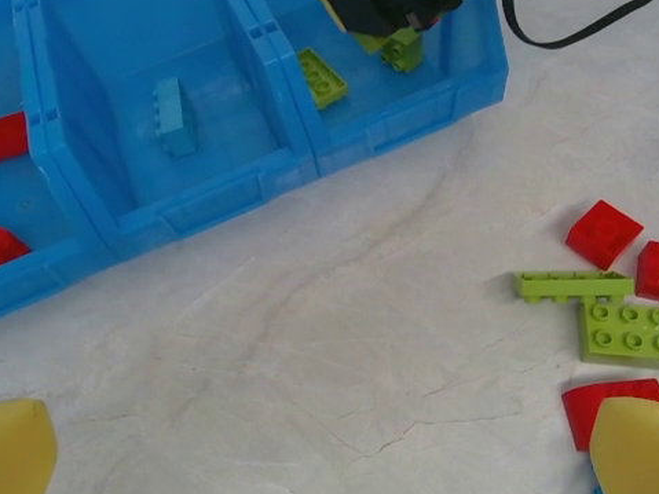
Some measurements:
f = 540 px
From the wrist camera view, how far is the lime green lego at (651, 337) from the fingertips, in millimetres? ~287 mm
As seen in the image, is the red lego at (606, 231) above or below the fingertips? above
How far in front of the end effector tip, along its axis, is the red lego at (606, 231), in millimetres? ~236 mm
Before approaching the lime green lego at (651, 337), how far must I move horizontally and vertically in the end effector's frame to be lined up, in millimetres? 190 mm right; 121 mm down
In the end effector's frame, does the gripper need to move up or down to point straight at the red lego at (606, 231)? down
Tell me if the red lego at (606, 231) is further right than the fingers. yes
